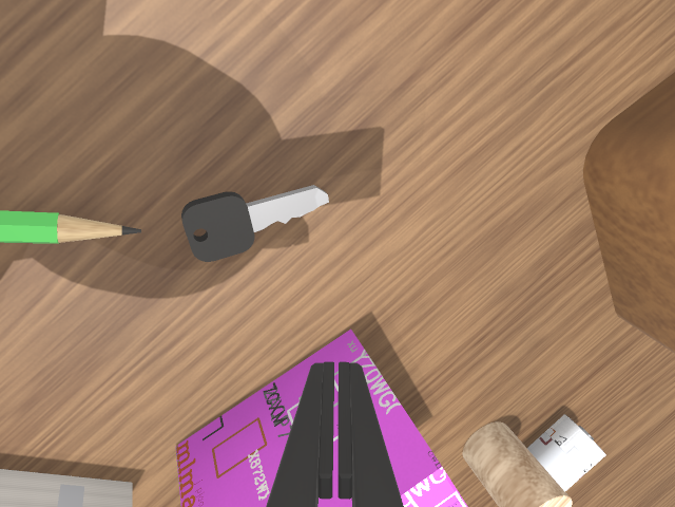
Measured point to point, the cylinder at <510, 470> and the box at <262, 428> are one hundred twenty-five millimetres apart.
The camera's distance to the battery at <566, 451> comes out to two hundred thirty-eight millimetres.
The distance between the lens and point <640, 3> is one hundred fifty-five millimetres.
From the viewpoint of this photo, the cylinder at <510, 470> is two hundred thirteen millimetres away.
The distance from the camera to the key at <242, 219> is one hundred thirty-four millimetres.
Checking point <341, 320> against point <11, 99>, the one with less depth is point <11, 99>.
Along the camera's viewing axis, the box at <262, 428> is one hundred fifty-five millimetres out.
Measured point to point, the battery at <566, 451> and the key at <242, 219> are two hundred nine millimetres apart.
